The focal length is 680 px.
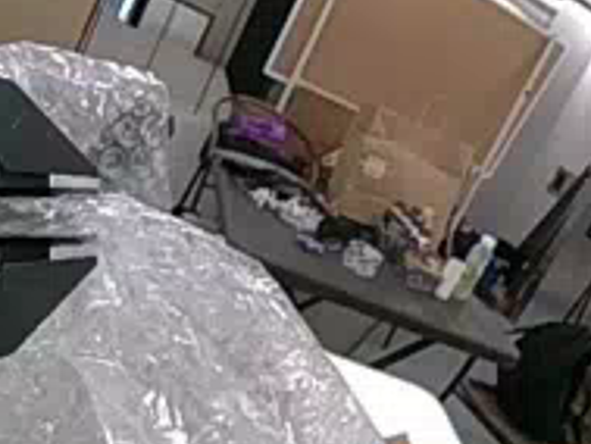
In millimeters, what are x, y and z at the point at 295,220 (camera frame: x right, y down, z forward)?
(4, -4, 1662)

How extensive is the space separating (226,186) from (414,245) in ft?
1.648

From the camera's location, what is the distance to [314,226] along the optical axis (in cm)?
167.8

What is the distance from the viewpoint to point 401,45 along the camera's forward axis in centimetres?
344.7

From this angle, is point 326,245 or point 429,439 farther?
point 326,245

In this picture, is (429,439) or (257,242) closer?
(429,439)

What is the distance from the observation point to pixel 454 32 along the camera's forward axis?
3.485 meters

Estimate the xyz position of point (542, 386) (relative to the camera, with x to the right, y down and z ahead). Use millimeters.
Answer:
(737, 491, 1963)

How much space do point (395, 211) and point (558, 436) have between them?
2.933 feet

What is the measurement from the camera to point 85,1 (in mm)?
3221

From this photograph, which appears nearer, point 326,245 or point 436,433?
point 436,433

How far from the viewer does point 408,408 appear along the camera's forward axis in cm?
91.2

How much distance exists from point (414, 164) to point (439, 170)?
85 mm

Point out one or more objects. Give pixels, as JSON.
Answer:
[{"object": "bubble wrap", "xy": [214, 404]}]

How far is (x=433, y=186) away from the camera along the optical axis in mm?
1934

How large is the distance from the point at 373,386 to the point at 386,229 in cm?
95.9

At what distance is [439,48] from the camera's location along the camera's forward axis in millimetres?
3492

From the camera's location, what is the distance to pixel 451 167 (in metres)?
1.985
